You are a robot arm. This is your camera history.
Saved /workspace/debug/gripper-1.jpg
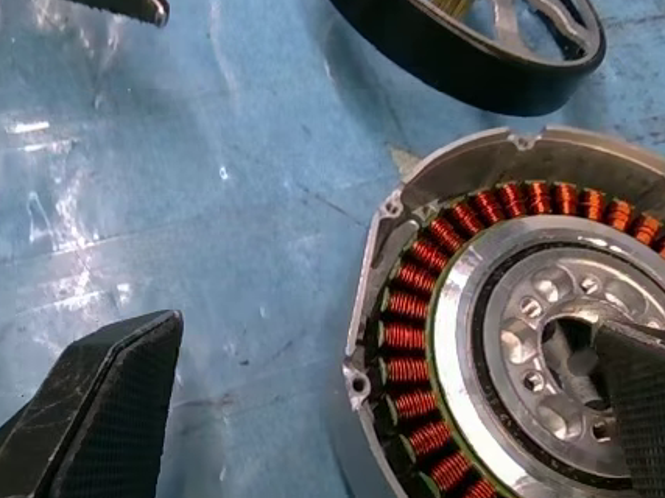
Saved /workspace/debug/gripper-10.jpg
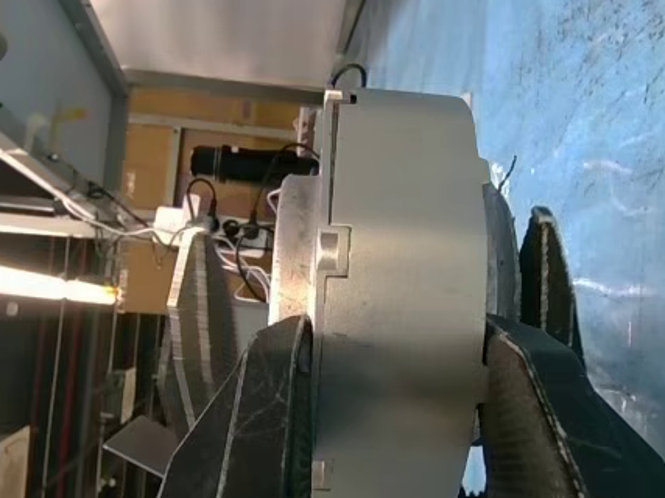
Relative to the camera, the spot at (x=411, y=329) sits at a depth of 90 mm.
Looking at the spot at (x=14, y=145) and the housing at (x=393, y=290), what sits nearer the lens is the housing at (x=393, y=290).
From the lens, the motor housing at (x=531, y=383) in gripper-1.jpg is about 108 mm away.
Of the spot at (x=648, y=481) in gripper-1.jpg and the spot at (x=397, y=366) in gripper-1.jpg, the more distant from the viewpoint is the spot at (x=397, y=366) in gripper-1.jpg.
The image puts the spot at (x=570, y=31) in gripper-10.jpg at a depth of 265 mm.
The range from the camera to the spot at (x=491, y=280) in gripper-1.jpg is 117 mm.
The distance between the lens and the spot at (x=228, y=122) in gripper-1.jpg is 155 mm.
